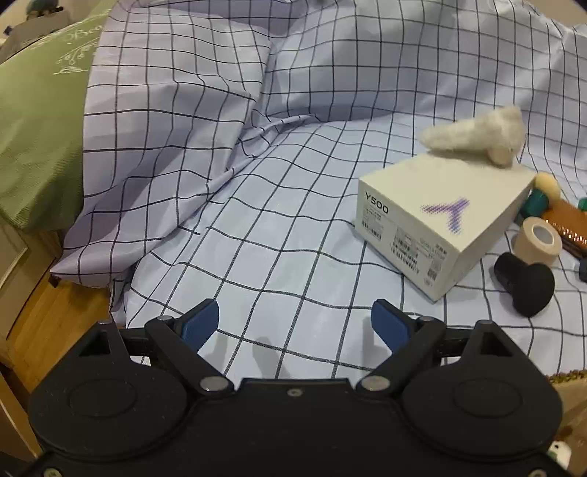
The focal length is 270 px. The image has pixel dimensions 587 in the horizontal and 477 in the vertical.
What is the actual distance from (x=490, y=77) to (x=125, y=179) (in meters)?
0.532

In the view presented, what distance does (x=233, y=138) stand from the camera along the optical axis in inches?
12.39

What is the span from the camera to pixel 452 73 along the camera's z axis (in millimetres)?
323

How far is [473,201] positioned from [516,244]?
0.282 ft

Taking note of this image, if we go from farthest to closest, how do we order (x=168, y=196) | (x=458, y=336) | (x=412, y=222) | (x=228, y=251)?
1. (x=168, y=196)
2. (x=228, y=251)
3. (x=412, y=222)
4. (x=458, y=336)

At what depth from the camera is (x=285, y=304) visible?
192 millimetres

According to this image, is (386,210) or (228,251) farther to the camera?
(228,251)

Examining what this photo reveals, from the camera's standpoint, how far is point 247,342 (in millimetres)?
179

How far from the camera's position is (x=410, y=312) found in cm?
16.9

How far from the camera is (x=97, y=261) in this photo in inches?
8.44

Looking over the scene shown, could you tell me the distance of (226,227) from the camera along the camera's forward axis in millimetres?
249

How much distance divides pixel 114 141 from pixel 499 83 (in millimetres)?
534

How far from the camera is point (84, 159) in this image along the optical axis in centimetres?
18.3

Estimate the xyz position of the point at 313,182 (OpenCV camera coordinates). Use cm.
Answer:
(1.9, -6.1, 29.0)

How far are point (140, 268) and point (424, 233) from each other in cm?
24.8

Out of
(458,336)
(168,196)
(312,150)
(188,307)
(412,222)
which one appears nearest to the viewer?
(458,336)

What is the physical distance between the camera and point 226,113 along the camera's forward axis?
0.314 metres

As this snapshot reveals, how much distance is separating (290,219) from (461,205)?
14.8 centimetres

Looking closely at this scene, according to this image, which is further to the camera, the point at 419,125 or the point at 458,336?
the point at 419,125

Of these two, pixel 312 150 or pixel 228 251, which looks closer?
pixel 228 251

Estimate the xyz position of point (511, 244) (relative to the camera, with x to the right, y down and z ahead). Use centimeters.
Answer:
(20.7, 0.5, 20.0)

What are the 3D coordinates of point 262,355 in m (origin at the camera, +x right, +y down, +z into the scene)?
(-0.022, 0.078, 0.170)

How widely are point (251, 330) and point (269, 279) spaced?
0.043 meters
